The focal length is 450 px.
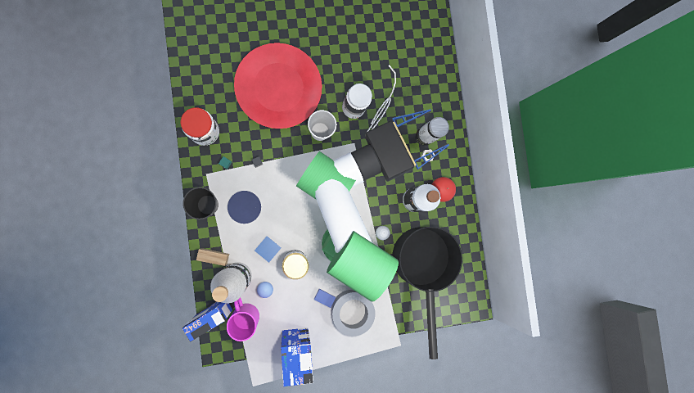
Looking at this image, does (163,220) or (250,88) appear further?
(163,220)

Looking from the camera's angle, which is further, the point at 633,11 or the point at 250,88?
the point at 633,11

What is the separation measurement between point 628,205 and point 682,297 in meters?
0.524

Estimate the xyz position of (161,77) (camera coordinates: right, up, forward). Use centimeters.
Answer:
(-79.9, 51.3, 192.7)

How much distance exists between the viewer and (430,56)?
1301 millimetres

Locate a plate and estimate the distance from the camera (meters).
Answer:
(277,85), 1.237 meters

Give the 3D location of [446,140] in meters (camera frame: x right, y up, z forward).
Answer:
(0.288, 0.162, 1.293)

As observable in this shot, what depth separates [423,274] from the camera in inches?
49.54

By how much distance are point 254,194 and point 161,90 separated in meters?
1.004

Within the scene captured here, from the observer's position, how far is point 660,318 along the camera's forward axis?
2.154 meters

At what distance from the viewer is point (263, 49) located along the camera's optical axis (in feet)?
4.018

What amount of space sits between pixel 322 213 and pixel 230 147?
0.455 meters

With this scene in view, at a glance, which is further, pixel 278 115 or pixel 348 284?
pixel 278 115

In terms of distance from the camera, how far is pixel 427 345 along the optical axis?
200.5cm

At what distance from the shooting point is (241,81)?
1.215 meters

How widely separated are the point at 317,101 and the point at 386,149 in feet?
1.252

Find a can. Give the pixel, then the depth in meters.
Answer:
(295,264), 1.099 meters

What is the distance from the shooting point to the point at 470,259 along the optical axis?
50.48 inches

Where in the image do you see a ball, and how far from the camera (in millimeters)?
[382,232], 1214 millimeters

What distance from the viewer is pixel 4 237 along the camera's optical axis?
5.952 ft
